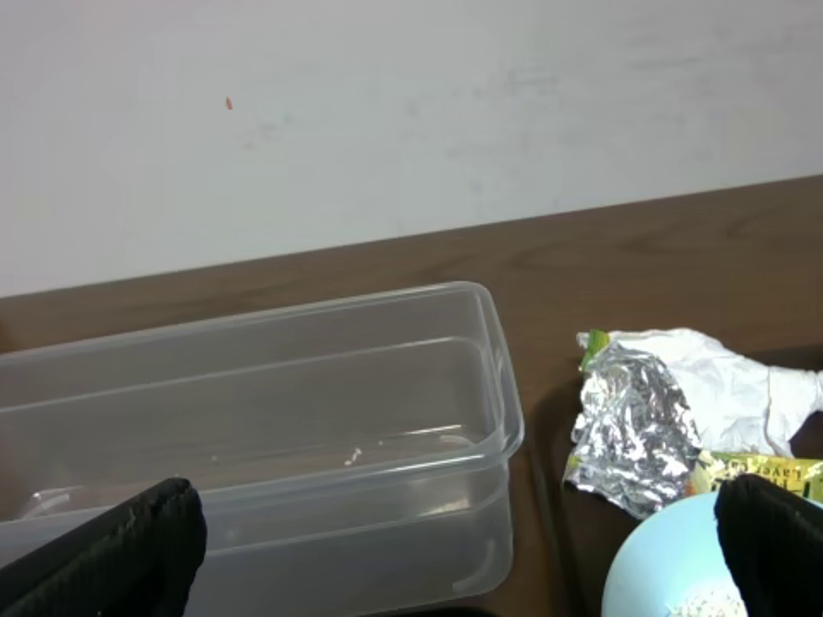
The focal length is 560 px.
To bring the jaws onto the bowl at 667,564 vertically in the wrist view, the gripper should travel twelve centimetres down.
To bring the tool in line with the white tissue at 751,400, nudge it right.
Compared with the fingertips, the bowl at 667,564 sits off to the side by eight centimetres right.
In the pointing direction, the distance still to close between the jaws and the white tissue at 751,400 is eighteen centimetres.
